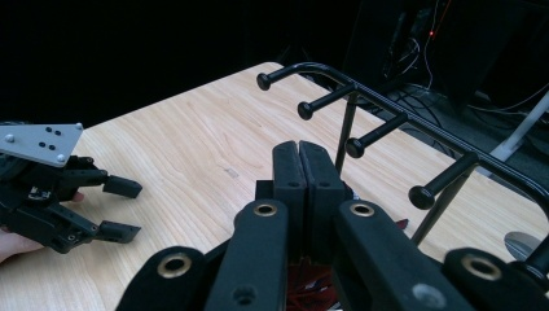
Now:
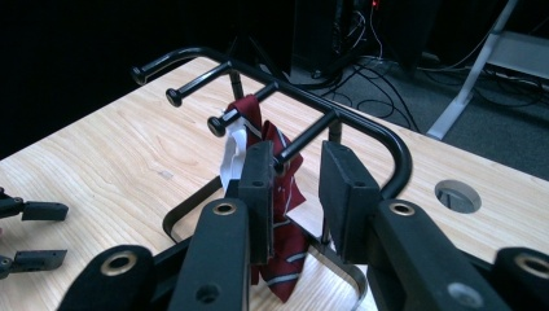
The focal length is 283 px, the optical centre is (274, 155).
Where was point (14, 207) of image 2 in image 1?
[99, 179]
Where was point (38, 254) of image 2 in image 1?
[119, 227]
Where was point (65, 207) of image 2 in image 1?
[140, 187]
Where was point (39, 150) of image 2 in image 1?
[114, 127]
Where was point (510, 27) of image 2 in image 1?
out of view
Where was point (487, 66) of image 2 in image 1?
[544, 115]
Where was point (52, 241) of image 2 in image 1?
[124, 216]
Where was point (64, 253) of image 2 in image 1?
[137, 230]
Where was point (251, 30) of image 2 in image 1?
[305, 41]
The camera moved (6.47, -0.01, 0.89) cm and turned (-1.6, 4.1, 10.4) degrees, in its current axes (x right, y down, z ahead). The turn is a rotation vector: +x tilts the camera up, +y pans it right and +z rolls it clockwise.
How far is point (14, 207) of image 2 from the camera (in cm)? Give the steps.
Match in image 1: (99, 179)
Lens distortion: small
Without the rotation = (99, 179) rotated by (1.6, -4.1, -10.4) degrees = (77, 206)
Parallax in x = 77 − 14 = 63 px
Pixels from centre = 77 − 274 = -197 px
Depth = (focal length × move right − pixels from centre × move ahead) ÷ parallax = (283 × 6.47 − (-197) × 0.89) ÷ 63 = (1831.01 − (-175.33)) ÷ 63 = 2006.34 ÷ 63 = 31.8 cm
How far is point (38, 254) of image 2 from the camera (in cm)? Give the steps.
Match in image 1: (119, 227)
Lens distortion: small
Without the rotation = (119, 227) rotated by (1.6, -4.1, -10.4) degrees = (109, 251)
Parallax in x = 109 − 38 = 71 px
Pixels from centre = 109 − 274 = -165 px
Depth = (focal length × move right − pixels from centre × move ahead) ÷ parallax = (283 × 6.47 − (-165) × 0.89) ÷ 71 = (1831.01 − (-146.85)) ÷ 71 = 1977.86 ÷ 71 = 27.9 cm
